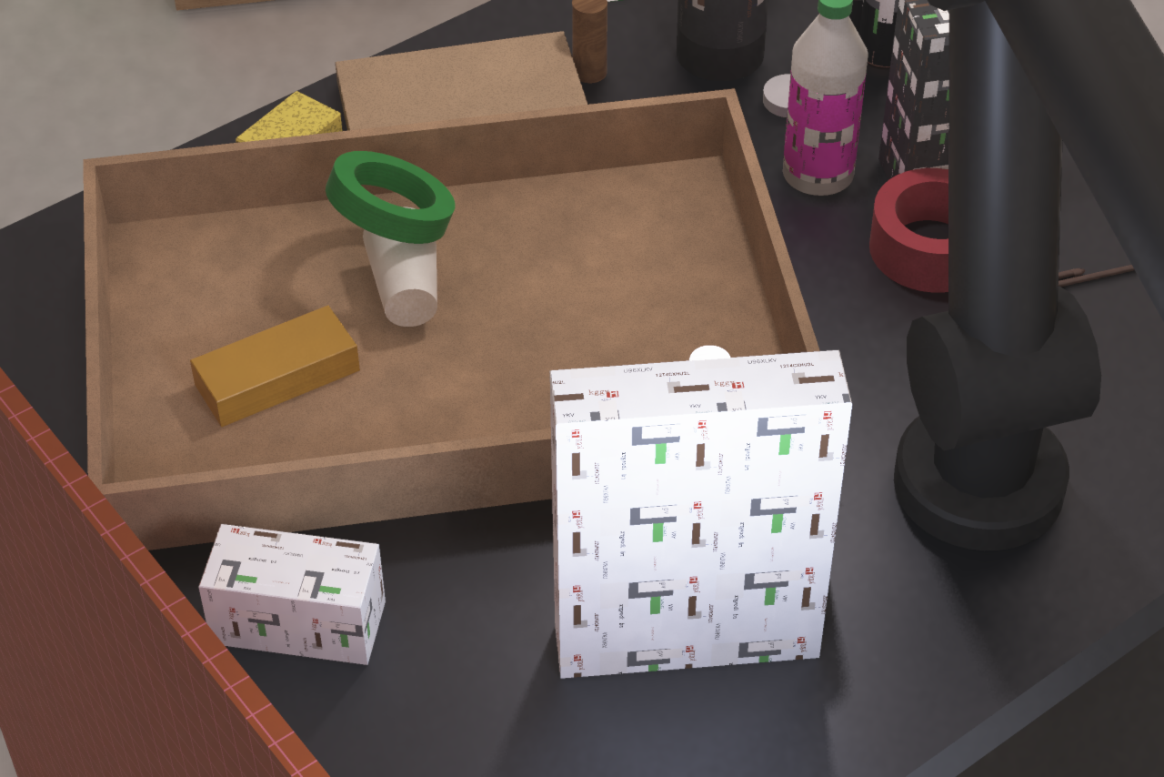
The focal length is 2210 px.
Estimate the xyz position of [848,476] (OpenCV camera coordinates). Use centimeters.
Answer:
(22.2, 7.3, 183.7)

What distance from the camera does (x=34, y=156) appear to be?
3.38 metres

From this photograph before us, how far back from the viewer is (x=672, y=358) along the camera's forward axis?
1.92 metres

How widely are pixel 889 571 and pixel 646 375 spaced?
36.1cm

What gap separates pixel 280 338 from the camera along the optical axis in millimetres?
1898

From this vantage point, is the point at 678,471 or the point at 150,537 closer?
the point at 678,471

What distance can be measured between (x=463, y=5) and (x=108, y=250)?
1.70m

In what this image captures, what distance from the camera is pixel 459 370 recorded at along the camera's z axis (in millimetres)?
1916

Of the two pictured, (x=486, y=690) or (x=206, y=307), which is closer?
(x=486, y=690)

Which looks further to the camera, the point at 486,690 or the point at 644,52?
the point at 644,52

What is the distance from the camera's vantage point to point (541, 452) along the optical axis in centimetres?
177.7

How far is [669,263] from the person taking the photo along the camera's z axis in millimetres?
2005

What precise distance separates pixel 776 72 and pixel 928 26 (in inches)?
11.41

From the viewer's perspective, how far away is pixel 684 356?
6.320 ft

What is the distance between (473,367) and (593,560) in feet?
1.21

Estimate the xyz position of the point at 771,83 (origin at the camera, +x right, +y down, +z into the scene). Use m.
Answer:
(0.185, -0.298, 2.161)

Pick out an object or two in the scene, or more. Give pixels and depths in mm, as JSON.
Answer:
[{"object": "box", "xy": [294, 593], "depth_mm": 1664}, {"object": "block", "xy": [275, 365], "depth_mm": 1876}]

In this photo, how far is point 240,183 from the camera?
79.98 inches
